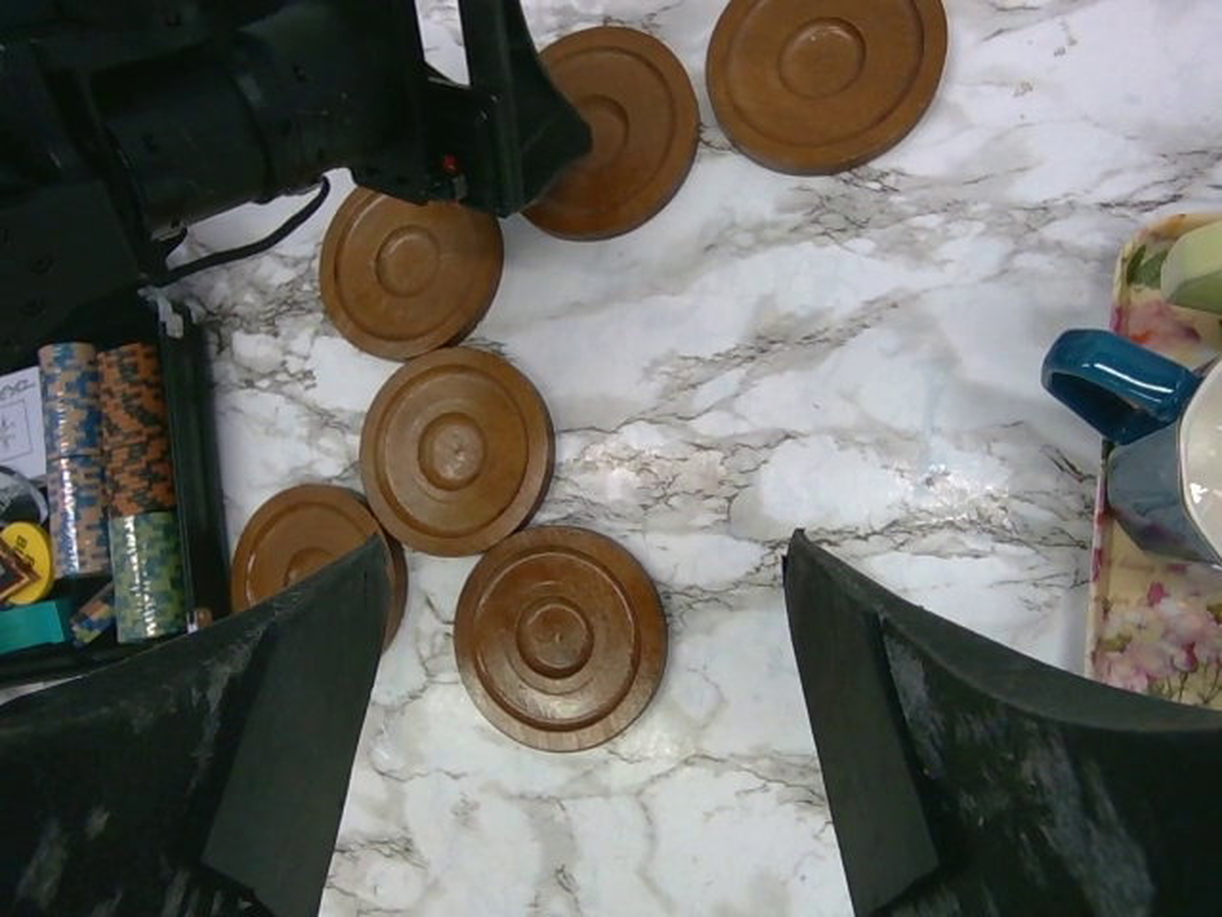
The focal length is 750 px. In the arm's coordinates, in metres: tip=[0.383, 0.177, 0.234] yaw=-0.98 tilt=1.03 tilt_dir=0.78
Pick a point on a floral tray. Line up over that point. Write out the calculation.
Floral tray: at (1156, 610)
Spot straight below the gripper: (738, 559)
Gap right in the image: about 0.169 m
Gap up in the image: about -0.023 m
Image right, in the arm's axes = (cos(yaw), sin(yaw)) = (cos(-0.98), sin(-0.98)) = (0.557, -0.830)
Image up, in the arm's axes = (-sin(yaw), cos(yaw)) = (0.830, 0.557)
Move = gap right * image right + gap up * image up = 0.169 * (0.557, -0.830) + (-0.023) * (0.830, 0.557) = (0.075, -0.153) m
New position = tip + move = (0.383, 0.177) + (0.075, -0.153) = (0.458, 0.024) m
Distance to move = sqrt(0.075^2 + (-0.153)^2) = 0.170 m
Already lined up (within 0.02 m)? 0.170 >= 0.02, so no
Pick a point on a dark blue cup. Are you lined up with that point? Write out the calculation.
Dark blue cup: at (1152, 405)
Spot straight below the gripper: (738, 559)
Gap right in the image: about 0.140 m
Gap up in the image: about 0.043 m
Image right, in the arm's axes = (cos(yaw), sin(yaw)) = (cos(-0.98), sin(-0.98)) = (0.557, -0.830)
Image up, in the arm's axes = (-sin(yaw), cos(yaw)) = (0.830, 0.557)
Move = gap right * image right + gap up * image up = 0.140 * (0.557, -0.830) + 0.043 * (0.830, 0.557) = (0.114, -0.092) m
New position = tip + move = (0.383, 0.177) + (0.114, -0.092) = (0.497, 0.085) m
Distance to move = sqrt(0.114^2 + (-0.092)^2) = 0.146 m
Lined up (within 0.02 m)? 0.146 >= 0.02, so no
